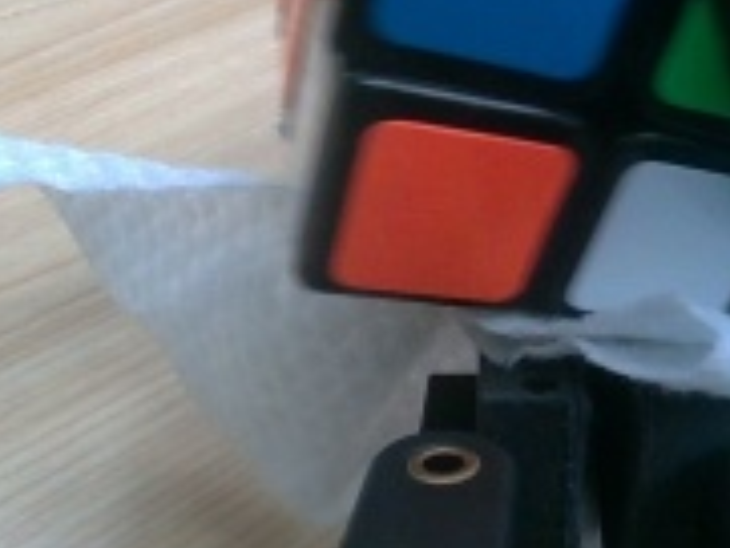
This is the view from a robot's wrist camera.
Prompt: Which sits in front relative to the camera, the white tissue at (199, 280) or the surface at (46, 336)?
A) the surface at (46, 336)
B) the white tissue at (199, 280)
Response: B)

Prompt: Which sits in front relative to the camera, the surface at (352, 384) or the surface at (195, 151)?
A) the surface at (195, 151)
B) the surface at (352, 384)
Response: B)

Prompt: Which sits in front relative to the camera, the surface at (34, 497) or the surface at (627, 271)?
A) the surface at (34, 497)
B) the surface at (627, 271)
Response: B)

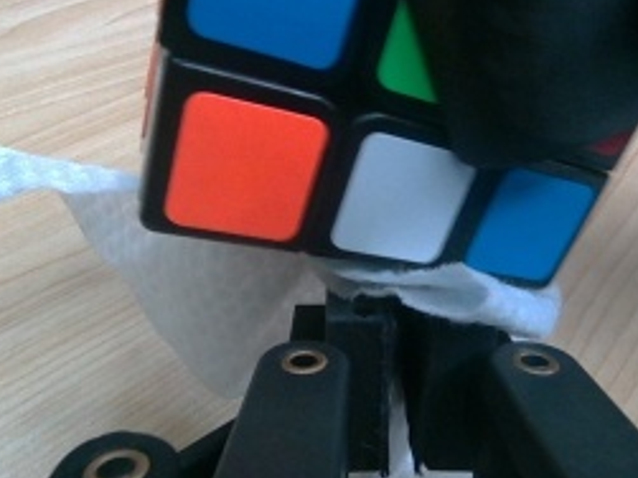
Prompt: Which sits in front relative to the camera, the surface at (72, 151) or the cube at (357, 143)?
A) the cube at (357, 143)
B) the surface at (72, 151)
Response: A)

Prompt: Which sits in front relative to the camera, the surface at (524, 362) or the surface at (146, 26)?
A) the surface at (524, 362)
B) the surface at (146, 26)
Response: A)

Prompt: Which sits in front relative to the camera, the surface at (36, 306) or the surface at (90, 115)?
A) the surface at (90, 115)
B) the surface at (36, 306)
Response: B)

